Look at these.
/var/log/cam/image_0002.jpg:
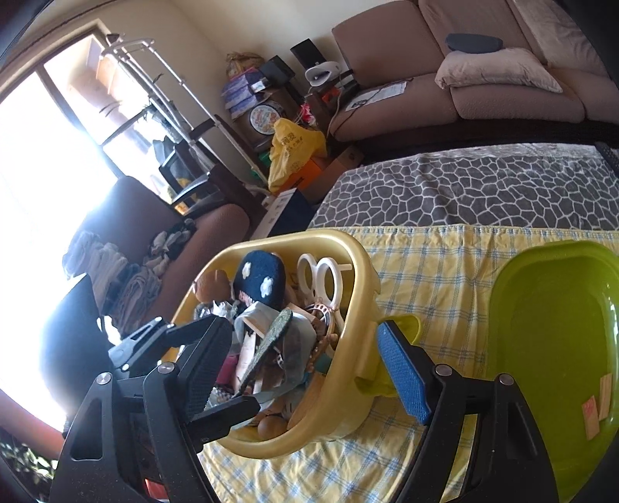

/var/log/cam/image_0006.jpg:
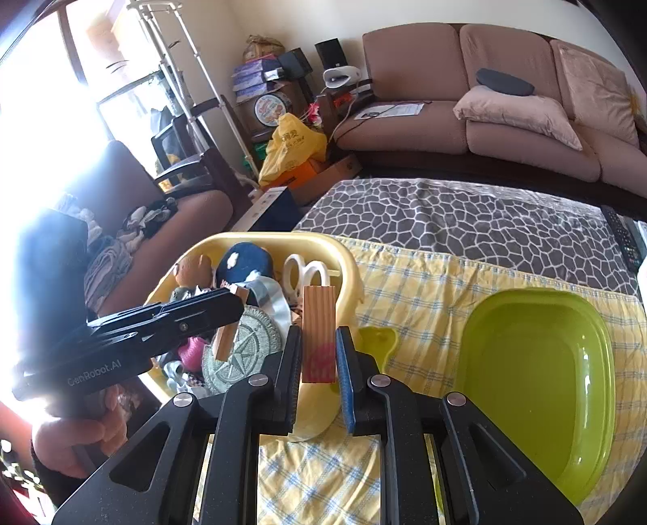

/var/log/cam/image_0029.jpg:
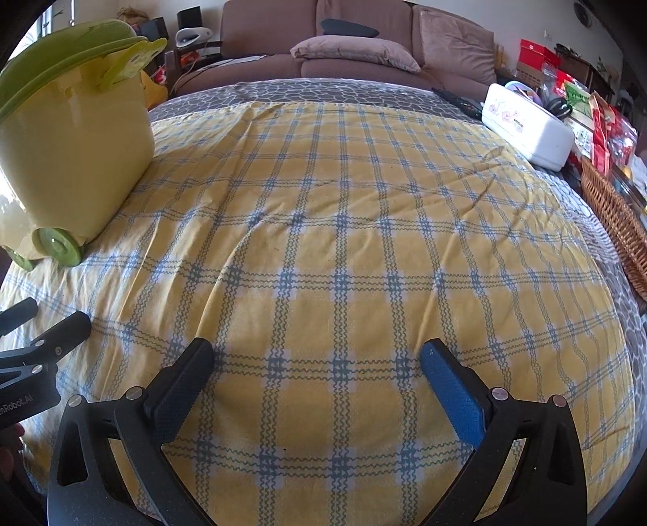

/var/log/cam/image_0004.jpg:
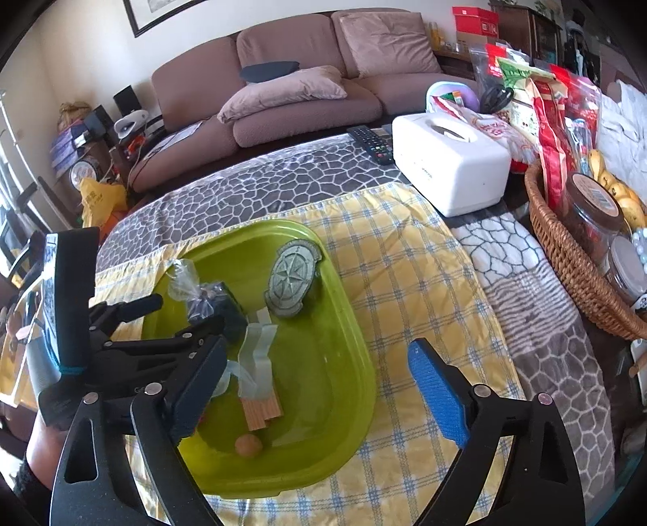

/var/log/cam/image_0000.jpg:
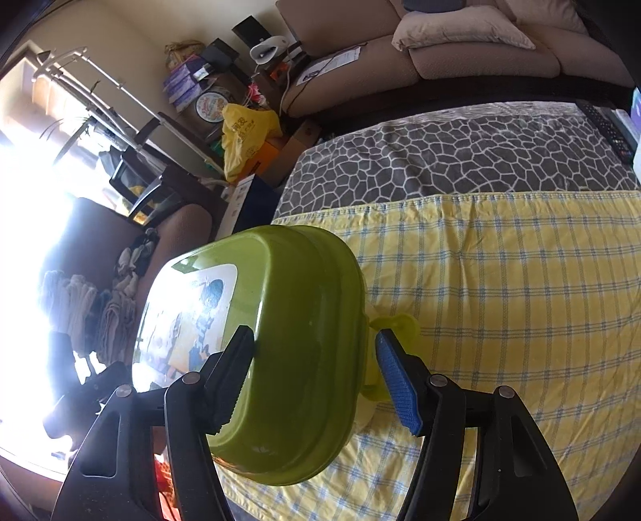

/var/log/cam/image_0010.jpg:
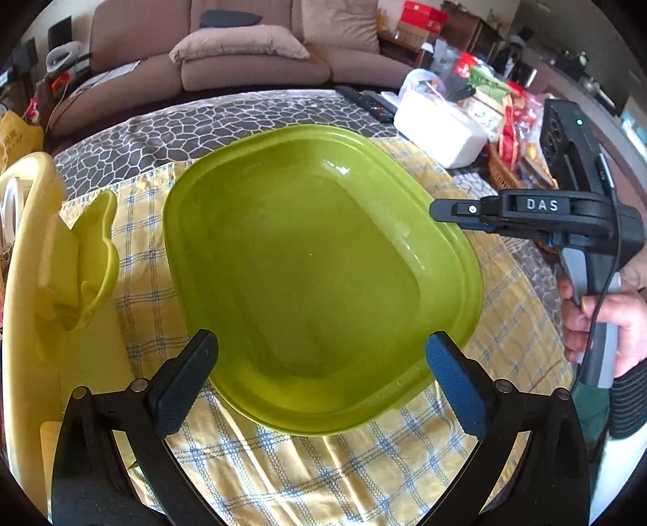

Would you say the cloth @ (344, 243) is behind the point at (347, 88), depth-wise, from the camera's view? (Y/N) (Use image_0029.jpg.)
N.
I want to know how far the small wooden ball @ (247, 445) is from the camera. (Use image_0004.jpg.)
The camera is separated from the small wooden ball @ (247, 445) by 16.6 centimeters.
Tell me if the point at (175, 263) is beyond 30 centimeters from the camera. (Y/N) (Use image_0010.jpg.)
N.
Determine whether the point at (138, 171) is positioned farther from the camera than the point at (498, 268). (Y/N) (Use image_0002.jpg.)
Y.
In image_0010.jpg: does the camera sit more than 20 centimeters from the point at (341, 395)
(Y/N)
N.
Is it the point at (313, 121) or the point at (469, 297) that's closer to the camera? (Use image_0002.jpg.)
The nearer to the camera, of the point at (313, 121) and the point at (469, 297), is the point at (469, 297).
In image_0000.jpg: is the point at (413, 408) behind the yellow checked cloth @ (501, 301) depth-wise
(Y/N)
N.
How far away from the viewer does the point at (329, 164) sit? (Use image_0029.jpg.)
In camera coordinates, the point at (329, 164) has a depth of 20.7 centimeters.
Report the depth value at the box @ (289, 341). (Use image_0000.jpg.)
The distance from the camera to the box @ (289, 341) is 12.5 centimeters.
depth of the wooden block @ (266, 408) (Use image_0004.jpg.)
The wooden block @ (266, 408) lies at roughly 19.2 centimeters from the camera.
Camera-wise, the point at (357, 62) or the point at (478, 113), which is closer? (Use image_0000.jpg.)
Of the point at (357, 62) and the point at (478, 113), the shallower in depth is the point at (478, 113).
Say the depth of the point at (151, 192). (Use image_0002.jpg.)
Seen from the camera, the point at (151, 192) lies at a depth of 114.8 centimeters.
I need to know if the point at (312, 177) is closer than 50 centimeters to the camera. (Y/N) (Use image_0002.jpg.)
N.
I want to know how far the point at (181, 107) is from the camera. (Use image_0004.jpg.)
In camera coordinates, the point at (181, 107) has a depth of 114.3 centimeters.
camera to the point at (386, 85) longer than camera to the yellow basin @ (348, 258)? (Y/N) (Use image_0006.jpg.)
Y.
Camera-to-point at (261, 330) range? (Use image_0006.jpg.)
Measured from the camera, the point at (261, 330) is 18.4 centimeters away.
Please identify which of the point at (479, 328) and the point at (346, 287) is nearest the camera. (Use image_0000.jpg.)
Comparing the point at (479, 328) with the point at (346, 287), the nearer to the camera is the point at (346, 287).
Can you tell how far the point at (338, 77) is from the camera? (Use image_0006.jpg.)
The point at (338, 77) sits 100.1 centimeters from the camera.
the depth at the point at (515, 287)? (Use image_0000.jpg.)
The camera sees the point at (515, 287) at a depth of 21.2 centimeters.
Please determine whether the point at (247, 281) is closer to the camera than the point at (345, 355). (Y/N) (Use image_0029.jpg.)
N.
